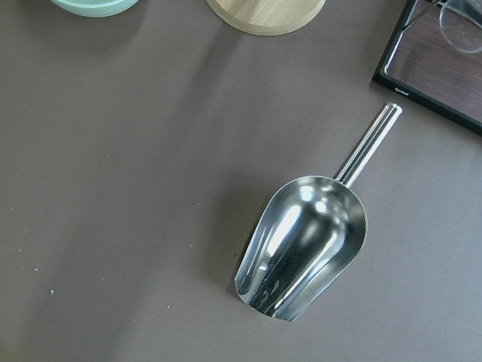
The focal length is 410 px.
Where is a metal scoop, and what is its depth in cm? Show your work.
Position in the image: (310, 232)
Opposite edges: (292, 181), (364, 236)
Size in pixels = sqrt((364 - 292)**2 + (236 - 181)**2) = 91 px
Physical size ~ 8.5 cm
Depth = focal length * physical size / size in pixels = 410 * 8.5 / 91 = 38.3 cm
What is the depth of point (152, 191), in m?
0.42
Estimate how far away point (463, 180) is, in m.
0.45
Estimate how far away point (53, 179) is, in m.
0.41
